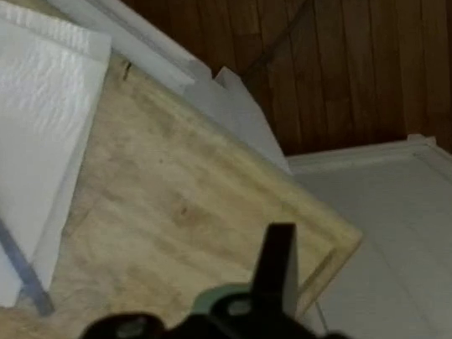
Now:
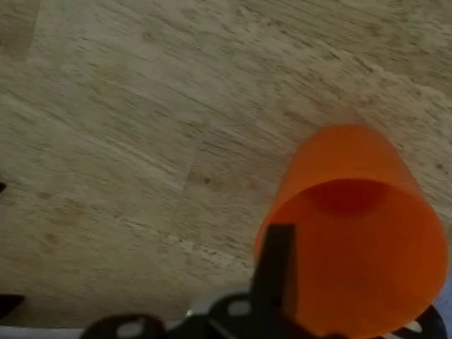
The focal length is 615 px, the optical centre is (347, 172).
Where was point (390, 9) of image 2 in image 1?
out of view
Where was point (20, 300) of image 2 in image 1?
out of view
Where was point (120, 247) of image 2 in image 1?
out of view
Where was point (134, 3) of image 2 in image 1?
out of view
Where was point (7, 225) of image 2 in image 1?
out of view
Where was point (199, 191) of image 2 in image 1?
out of view
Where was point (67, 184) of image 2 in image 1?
out of view
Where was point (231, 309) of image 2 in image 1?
on the gripper
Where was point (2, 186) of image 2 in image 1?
out of view
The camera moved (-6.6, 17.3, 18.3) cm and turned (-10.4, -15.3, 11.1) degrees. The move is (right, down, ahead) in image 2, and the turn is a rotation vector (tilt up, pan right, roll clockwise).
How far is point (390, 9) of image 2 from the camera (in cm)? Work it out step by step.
Same point in image 1: out of view, so can't triangulate
Estimated depth ~ 28.3 cm
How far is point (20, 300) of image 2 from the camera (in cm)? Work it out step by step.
Same point in image 1: out of view, so can't triangulate
Estimated depth ~ 34.5 cm
